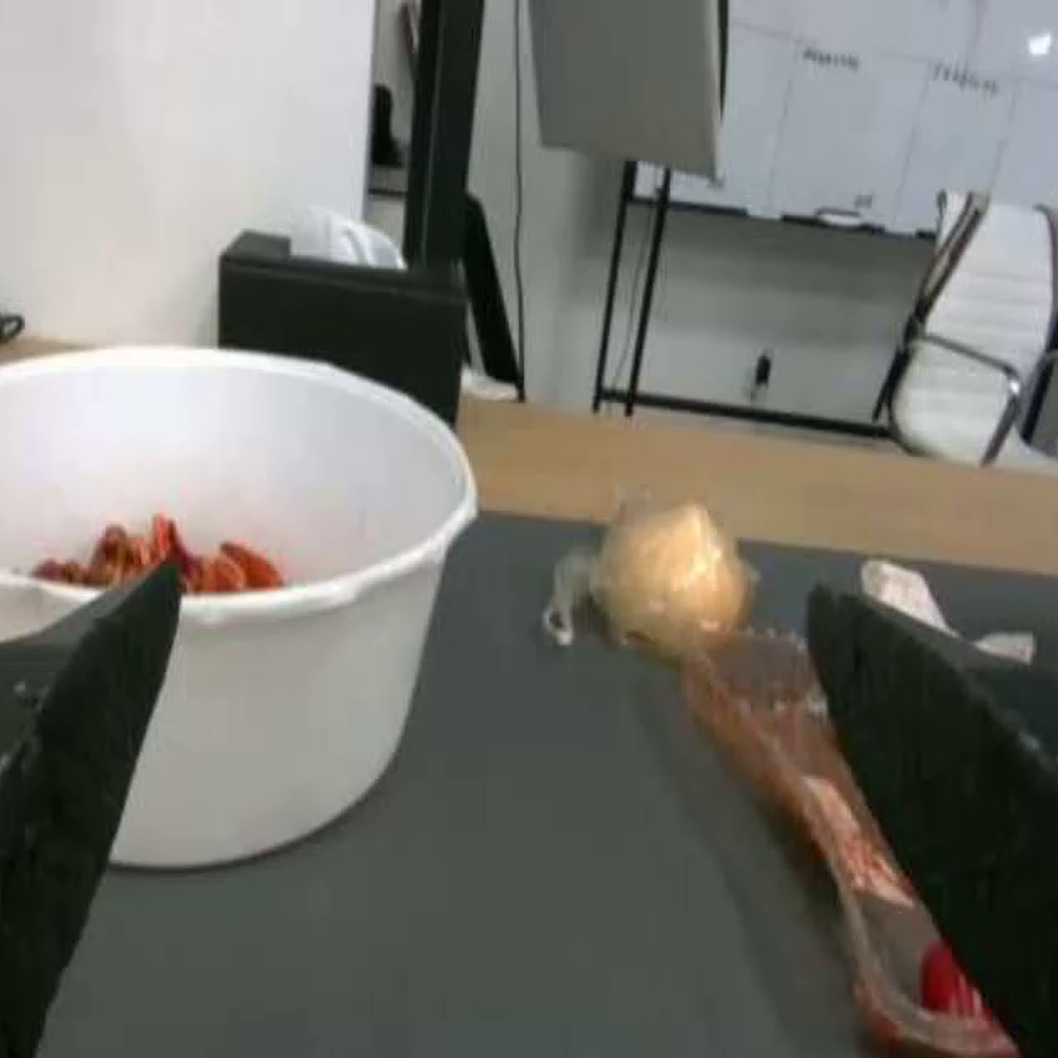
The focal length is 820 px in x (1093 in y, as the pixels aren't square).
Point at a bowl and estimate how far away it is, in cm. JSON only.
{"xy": [0, 472], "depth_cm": 36.4}
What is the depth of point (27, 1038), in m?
0.085
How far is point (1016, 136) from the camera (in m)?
2.769
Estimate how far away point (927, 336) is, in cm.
222.9
